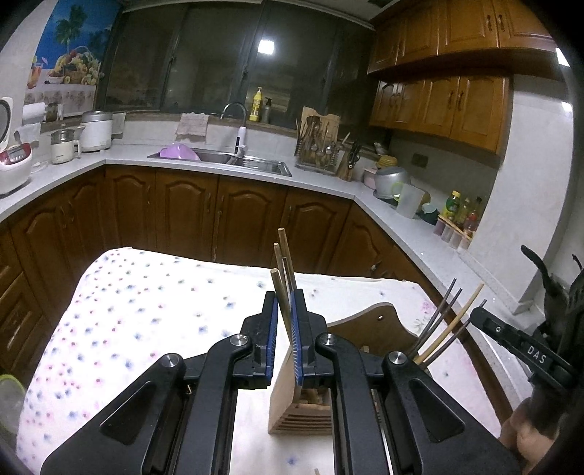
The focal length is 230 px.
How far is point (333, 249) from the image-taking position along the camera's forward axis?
1323 millimetres

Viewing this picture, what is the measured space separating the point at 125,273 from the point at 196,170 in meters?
0.791

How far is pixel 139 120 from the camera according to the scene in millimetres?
1305

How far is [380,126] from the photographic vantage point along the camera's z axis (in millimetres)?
1376

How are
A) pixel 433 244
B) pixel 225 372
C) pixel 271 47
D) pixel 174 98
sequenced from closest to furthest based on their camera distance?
pixel 225 372 < pixel 433 244 < pixel 271 47 < pixel 174 98

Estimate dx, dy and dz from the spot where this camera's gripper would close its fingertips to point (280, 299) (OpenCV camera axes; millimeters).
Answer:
(0, -3, -13)

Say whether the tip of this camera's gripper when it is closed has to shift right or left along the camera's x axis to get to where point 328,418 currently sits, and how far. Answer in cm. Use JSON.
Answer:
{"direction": "right", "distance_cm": 4.5}

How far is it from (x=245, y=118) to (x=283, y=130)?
0.297 m

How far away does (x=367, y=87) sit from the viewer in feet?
4.779

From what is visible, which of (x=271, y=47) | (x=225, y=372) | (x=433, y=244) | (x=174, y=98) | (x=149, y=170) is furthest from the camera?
(x=174, y=98)

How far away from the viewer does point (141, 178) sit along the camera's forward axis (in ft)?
3.318

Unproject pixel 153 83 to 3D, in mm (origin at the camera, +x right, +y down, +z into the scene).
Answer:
(-1053, -1290, 1302)

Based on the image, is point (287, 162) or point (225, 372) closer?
point (225, 372)

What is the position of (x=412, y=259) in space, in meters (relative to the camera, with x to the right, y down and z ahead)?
(0.436, 0.064, 0.654)

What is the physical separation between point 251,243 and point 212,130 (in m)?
0.877

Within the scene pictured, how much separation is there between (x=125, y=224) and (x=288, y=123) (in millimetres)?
1359

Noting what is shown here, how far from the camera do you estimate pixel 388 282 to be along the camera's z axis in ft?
1.700

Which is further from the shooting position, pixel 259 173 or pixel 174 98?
pixel 174 98

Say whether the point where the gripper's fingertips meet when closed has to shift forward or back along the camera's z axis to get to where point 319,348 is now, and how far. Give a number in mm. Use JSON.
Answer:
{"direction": "back", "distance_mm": 54}

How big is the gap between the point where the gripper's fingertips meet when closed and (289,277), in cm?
2.9

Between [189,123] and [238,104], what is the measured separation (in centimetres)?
38.0

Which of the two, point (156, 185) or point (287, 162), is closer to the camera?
point (156, 185)

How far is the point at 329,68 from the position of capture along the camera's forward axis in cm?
138.9

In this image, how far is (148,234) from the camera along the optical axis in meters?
1.173

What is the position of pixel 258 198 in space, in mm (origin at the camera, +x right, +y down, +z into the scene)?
(-113, -211, 1140)

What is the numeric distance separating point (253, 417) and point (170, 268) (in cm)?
32.0

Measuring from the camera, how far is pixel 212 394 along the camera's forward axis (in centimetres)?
5.1
